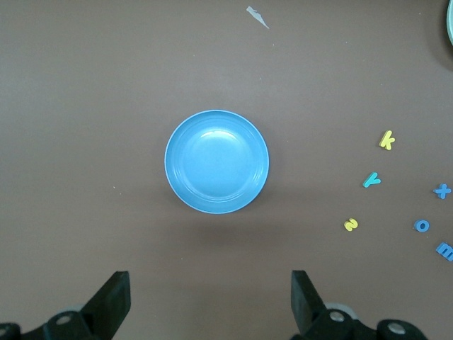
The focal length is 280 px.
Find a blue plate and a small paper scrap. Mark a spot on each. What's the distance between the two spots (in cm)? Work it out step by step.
Blue plate: at (216, 152), depth ≈ 53.6 cm
Small paper scrap: at (255, 14), depth ≈ 50.4 cm
Difference in the image plane ≈ 26.4 cm
Depth difference = 53.6 - 50.4 = 3.2 cm
Straight-line distance = √(difference in the image plane² + depth difference²) = √(26.4² + 3.2²) = 26.6 cm
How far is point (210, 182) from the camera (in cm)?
54.3
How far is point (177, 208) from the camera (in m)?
0.559
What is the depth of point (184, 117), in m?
0.534
